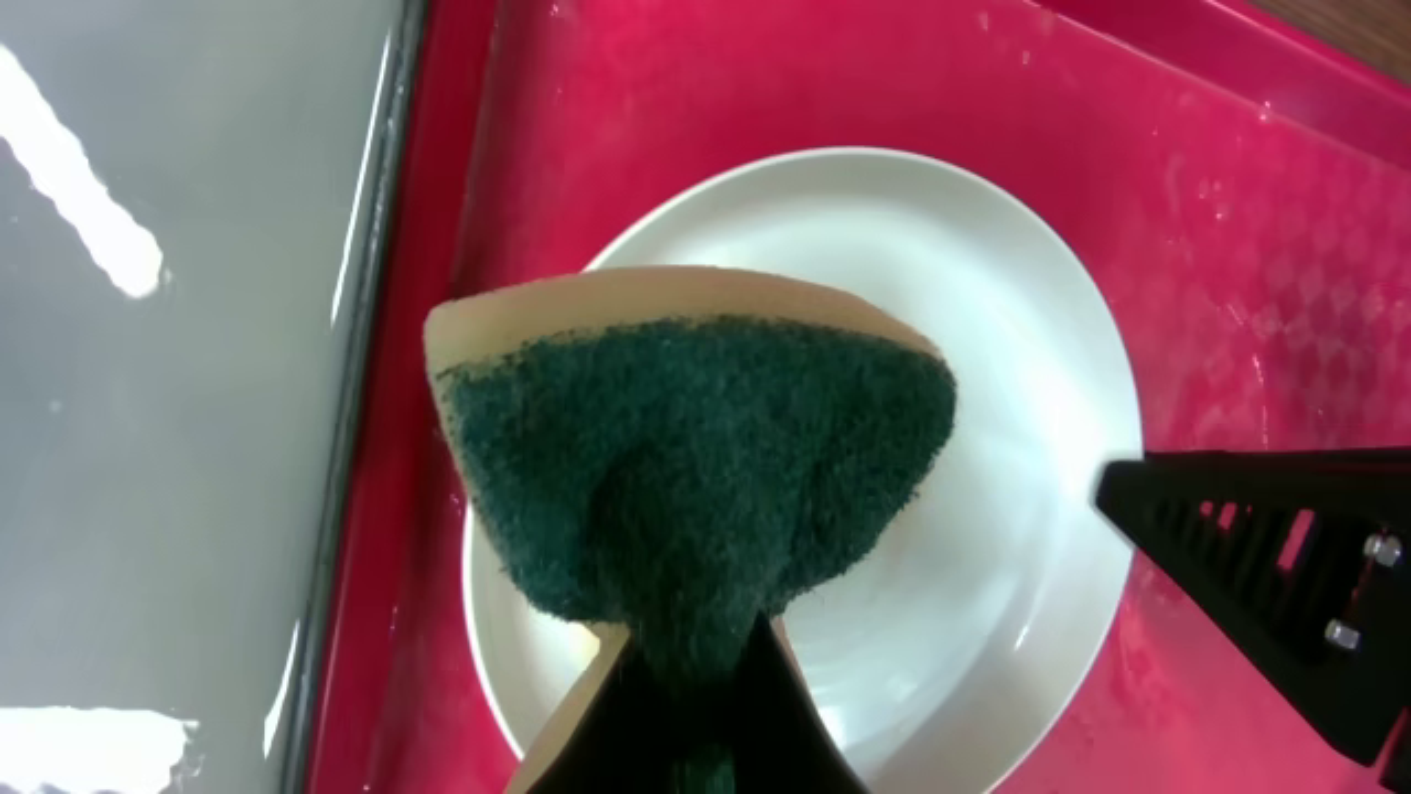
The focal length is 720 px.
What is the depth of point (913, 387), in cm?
8.1
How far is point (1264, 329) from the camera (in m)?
0.244
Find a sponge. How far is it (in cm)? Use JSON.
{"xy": [697, 415], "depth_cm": 7.3}
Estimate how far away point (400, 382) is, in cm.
15.2
